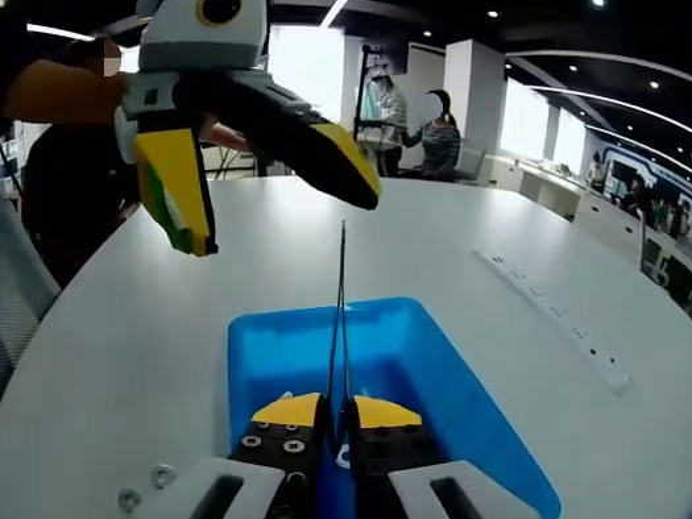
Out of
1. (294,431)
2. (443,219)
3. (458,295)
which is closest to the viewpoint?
(294,431)

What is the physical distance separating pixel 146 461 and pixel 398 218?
0.48m

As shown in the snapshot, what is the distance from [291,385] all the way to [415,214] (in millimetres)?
422

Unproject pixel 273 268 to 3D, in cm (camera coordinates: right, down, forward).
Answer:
(-8.1, 0.9, 30.3)

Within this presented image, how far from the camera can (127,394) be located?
0.13 m

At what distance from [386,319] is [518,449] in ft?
0.39

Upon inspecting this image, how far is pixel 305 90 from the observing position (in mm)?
3398

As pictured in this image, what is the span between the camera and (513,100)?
3640 millimetres

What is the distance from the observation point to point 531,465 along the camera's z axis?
76 millimetres

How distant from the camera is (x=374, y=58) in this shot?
1.54 m

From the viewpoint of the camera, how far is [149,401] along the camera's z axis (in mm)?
136

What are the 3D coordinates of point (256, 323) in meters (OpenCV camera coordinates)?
(-0.052, 0.037, 0.152)

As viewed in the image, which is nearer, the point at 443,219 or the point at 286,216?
the point at 286,216

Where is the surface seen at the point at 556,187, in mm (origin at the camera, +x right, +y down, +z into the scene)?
(2395, -843, 2426)

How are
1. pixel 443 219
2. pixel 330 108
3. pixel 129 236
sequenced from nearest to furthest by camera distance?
pixel 129 236 → pixel 443 219 → pixel 330 108

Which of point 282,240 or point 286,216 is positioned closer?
point 282,240

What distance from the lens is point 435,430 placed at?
5.65 inches

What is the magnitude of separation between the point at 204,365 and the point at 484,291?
0.963 ft

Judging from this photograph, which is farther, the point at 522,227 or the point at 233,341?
the point at 522,227

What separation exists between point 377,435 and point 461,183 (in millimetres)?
2238

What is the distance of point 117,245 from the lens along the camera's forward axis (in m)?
0.32

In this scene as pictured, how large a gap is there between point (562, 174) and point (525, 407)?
5251 millimetres

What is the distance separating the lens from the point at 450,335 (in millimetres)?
229
